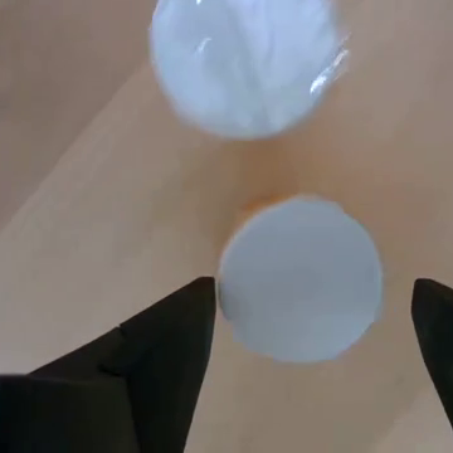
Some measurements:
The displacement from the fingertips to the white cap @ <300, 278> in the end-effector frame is 0.004 m left, 0.007 m up and 0.001 m back.
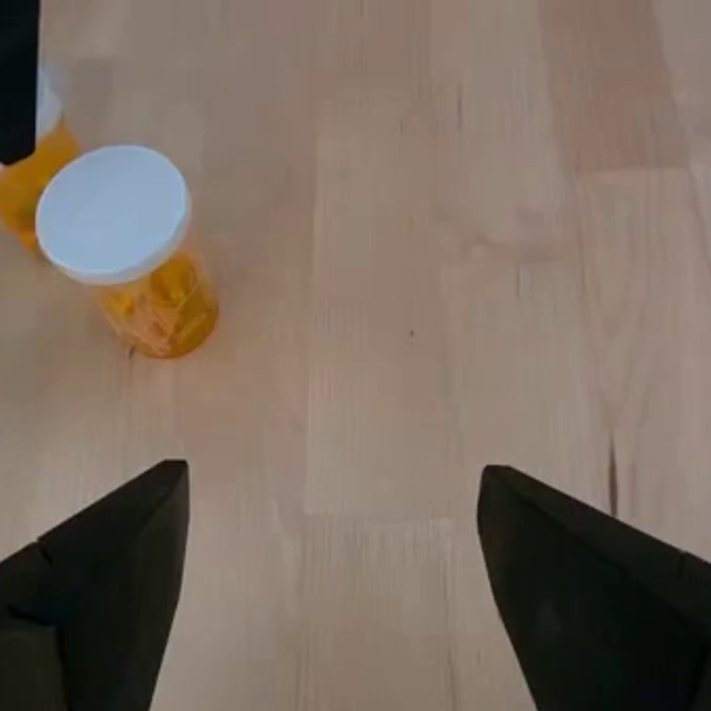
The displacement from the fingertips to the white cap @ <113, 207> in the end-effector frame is 0.057 m left, 0.036 m up and 0.104 m forward.
